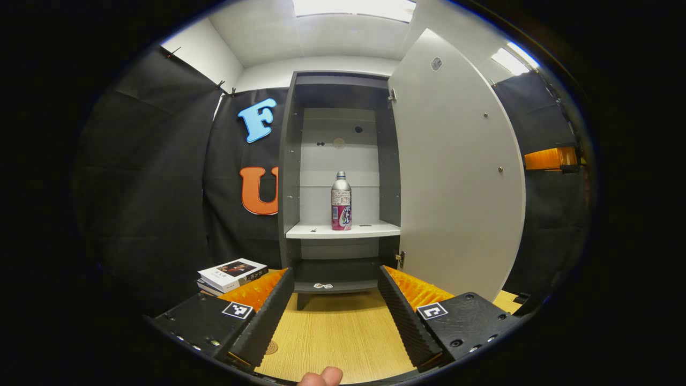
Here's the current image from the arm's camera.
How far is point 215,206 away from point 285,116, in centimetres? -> 72.0 centimetres
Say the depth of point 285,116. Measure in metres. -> 0.446 metres
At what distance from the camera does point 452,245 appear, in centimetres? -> 26.0 centimetres
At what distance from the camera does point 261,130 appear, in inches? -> 36.1 inches
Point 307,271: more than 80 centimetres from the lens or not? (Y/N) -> N
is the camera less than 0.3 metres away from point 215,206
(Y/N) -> N
